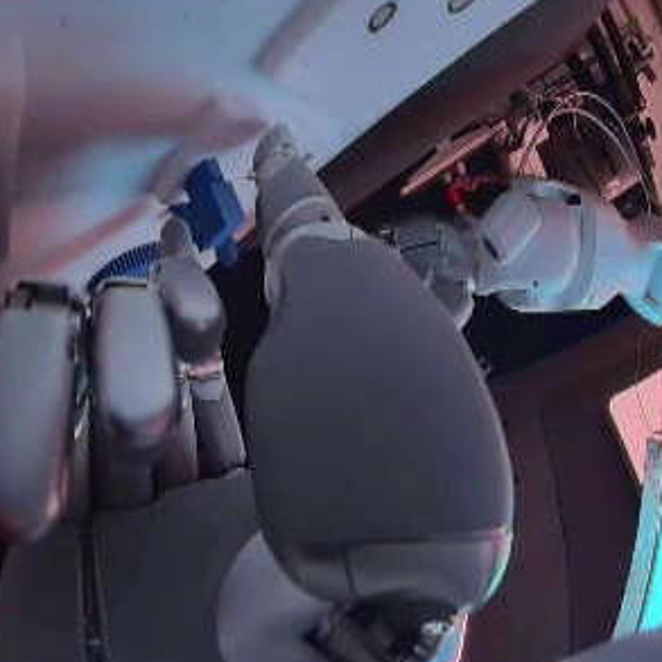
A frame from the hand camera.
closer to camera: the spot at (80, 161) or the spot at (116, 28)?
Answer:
the spot at (116, 28)
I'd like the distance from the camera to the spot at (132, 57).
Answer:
~5.1 cm
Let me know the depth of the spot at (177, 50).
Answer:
~5.9 cm
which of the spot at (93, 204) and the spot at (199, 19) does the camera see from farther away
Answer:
the spot at (93, 204)
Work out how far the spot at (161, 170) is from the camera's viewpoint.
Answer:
~10.4 cm
